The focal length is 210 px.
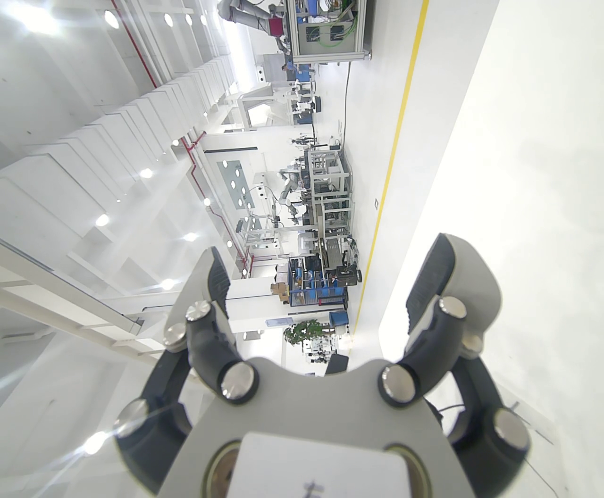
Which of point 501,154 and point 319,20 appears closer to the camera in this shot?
point 501,154

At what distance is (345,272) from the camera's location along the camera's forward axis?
4256 millimetres

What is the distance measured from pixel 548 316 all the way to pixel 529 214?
10.2cm

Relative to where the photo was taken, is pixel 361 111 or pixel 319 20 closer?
pixel 319 20

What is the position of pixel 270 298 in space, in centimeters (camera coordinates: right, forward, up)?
(-142.6, 601.1, -188.4)

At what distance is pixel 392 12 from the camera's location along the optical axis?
1.933m

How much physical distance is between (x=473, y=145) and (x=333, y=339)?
677.0 centimetres

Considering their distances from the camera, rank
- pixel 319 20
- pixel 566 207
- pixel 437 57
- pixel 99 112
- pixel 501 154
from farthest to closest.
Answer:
pixel 99 112 → pixel 319 20 → pixel 437 57 → pixel 501 154 → pixel 566 207

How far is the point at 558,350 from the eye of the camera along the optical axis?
7.85 inches

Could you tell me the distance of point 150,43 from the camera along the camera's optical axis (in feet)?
11.584

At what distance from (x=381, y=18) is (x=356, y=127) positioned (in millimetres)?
1351

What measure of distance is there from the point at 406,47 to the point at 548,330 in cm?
231.0

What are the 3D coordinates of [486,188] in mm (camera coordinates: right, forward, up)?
(211, 266, 56)

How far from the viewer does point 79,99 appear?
2.798 metres

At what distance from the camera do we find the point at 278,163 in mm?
6251

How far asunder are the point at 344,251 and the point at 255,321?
3221 millimetres

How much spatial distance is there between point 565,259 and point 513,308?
3.34 inches

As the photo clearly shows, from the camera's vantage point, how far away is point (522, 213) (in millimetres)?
224

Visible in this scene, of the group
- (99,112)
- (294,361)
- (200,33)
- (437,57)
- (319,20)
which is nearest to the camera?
(437,57)

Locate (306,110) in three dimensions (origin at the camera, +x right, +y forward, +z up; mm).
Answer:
(-396, 5926, 3471)

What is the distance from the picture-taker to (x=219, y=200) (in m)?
6.394

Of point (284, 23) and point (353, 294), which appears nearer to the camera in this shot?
point (284, 23)

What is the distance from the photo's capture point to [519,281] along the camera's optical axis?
234mm
